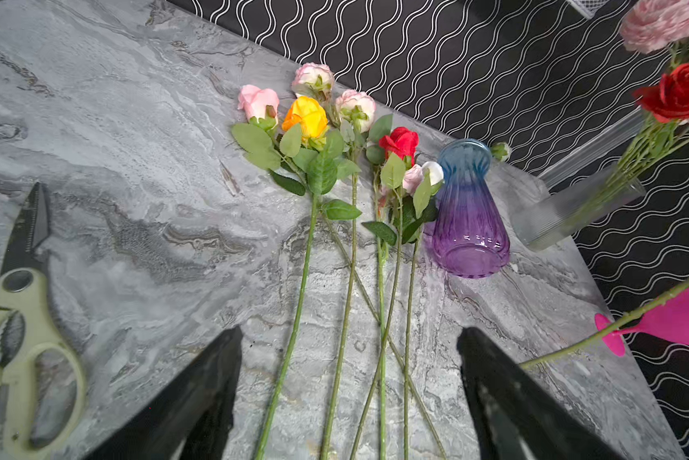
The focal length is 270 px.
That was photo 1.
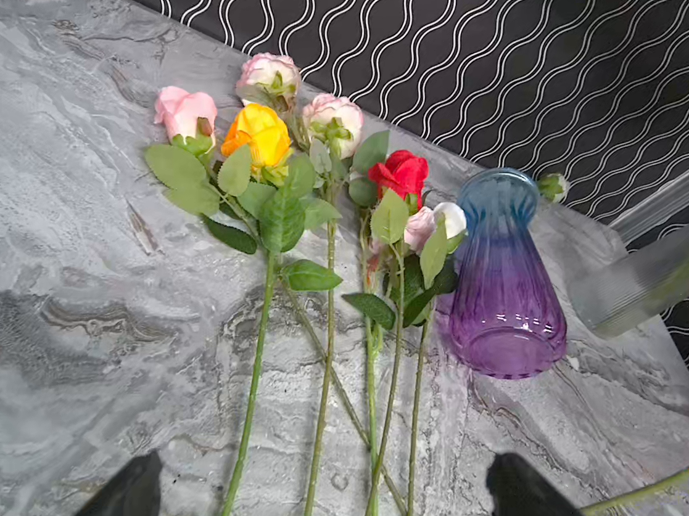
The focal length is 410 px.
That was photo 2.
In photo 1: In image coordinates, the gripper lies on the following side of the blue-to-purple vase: left.
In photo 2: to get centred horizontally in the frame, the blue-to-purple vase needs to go left.
